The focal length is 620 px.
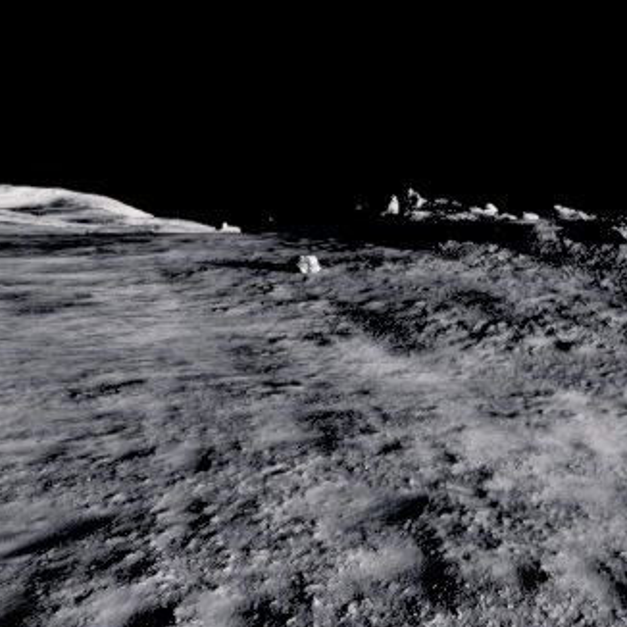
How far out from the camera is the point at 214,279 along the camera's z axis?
33.2 m

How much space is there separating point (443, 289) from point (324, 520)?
2555cm

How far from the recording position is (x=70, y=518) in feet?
23.9

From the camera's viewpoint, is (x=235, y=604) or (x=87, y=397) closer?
(x=235, y=604)

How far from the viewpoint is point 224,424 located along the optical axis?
11.0 m

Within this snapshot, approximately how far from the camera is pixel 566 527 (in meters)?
7.95

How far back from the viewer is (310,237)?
64.3 m

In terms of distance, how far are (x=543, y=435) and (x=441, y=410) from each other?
7.31 ft

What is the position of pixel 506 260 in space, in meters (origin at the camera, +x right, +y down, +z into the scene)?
(14.16, -3.72, 43.85)

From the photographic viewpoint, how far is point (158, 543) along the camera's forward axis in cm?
681

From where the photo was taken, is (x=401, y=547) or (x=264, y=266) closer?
(x=401, y=547)

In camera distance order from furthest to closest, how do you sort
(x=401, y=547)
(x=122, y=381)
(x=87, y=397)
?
(x=122, y=381), (x=87, y=397), (x=401, y=547)

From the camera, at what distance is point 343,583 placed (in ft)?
20.4

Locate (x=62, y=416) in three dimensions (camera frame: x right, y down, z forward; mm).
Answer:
(-4208, 1792, 10810)

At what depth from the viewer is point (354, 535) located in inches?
286

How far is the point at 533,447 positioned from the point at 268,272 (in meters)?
26.5

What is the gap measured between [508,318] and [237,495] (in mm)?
19537

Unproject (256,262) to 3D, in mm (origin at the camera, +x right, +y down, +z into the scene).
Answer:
(-3501, -3160, 40737)

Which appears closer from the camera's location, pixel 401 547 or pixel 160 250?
pixel 401 547

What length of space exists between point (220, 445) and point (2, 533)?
3566mm

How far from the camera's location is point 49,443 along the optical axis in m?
9.58

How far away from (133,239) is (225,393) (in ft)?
151

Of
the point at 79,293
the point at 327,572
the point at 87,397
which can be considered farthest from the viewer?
the point at 79,293
